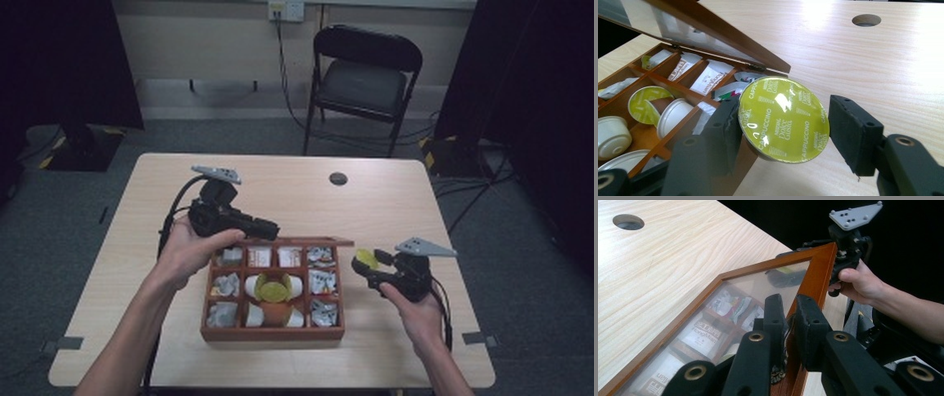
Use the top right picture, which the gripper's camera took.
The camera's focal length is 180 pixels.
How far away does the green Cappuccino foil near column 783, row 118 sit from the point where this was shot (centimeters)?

~8.4 centimeters.

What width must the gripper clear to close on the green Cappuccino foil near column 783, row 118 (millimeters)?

~45 millimeters.

